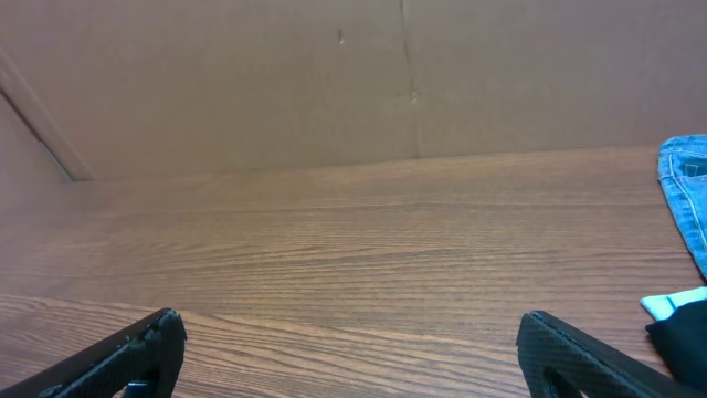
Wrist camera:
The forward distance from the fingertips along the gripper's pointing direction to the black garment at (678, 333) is 4.3 in.
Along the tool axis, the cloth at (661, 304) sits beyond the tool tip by 5.8 in.
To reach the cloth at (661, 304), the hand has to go right.
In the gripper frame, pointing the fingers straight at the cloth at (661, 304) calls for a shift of 9.6 in to the right and 4.8 in down.
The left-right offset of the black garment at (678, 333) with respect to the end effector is 8.7 in to the right.
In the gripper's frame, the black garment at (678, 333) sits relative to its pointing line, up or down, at 4.4 in down.
